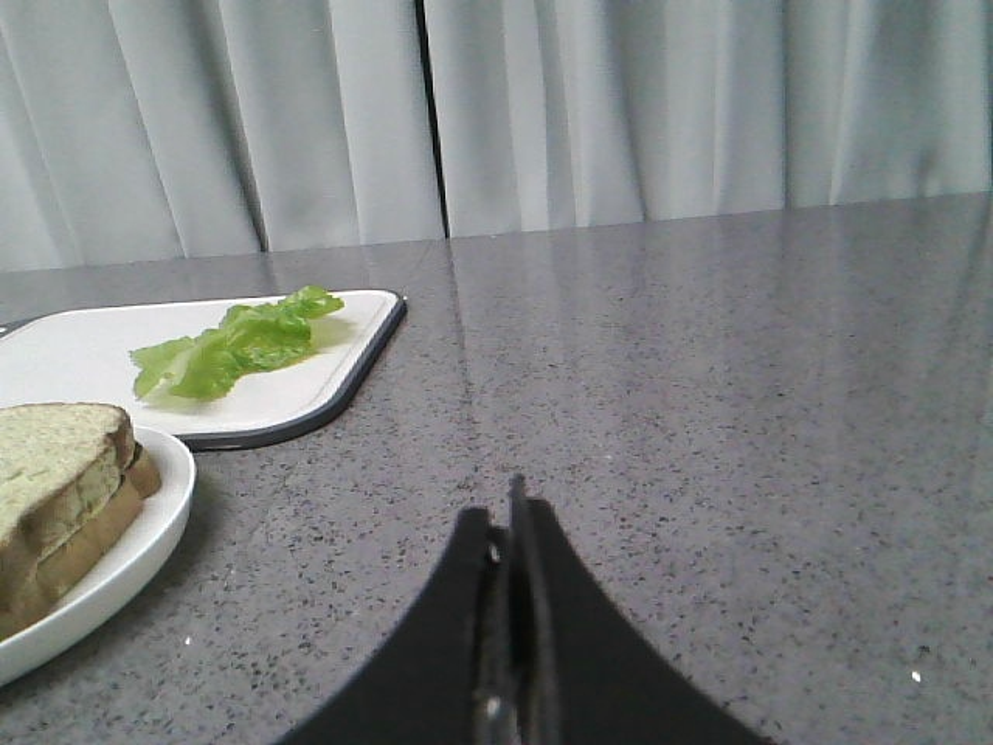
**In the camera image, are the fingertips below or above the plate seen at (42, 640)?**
Above

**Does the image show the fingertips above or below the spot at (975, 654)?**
Above

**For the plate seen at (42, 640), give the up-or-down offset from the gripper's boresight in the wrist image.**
3.9 in down

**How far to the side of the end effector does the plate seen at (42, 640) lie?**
5.7 in to the left

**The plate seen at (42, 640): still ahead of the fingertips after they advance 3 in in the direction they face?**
Yes

